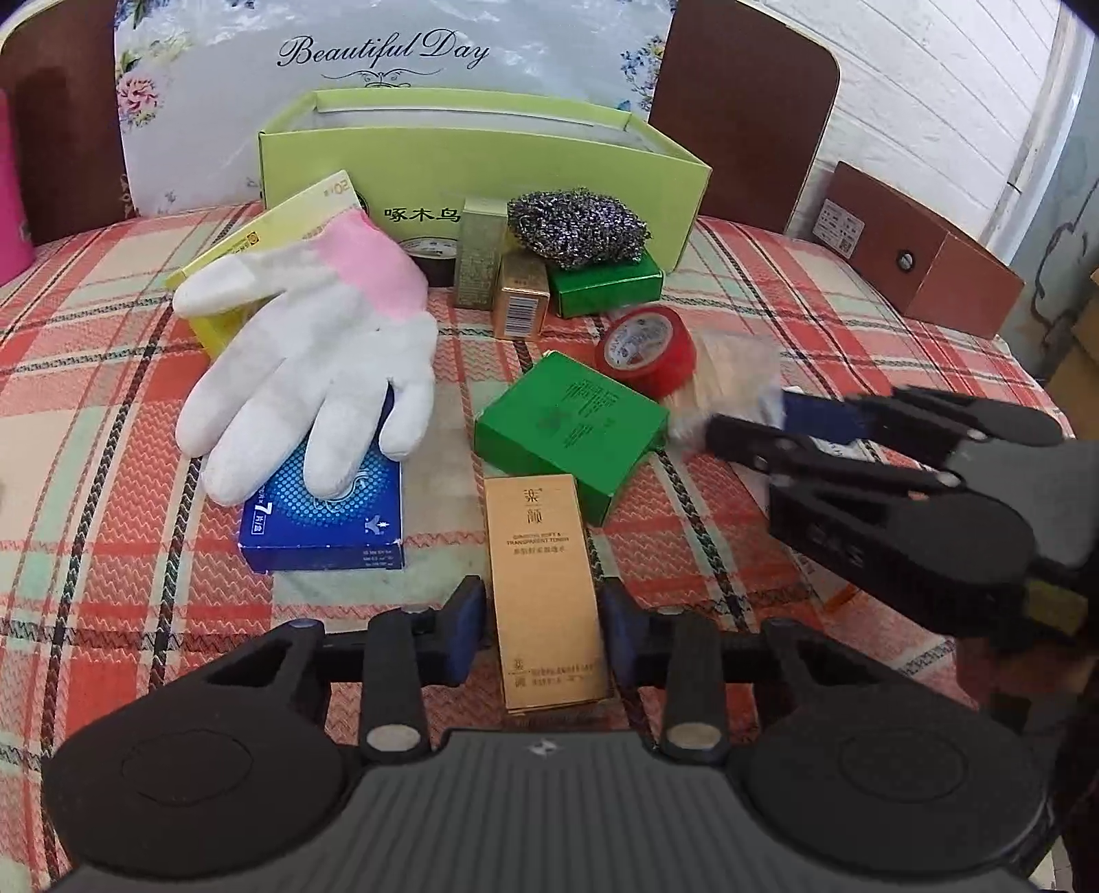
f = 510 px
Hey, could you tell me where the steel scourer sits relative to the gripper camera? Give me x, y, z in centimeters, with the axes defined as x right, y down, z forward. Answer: (1.9, -12.6, 24.6)
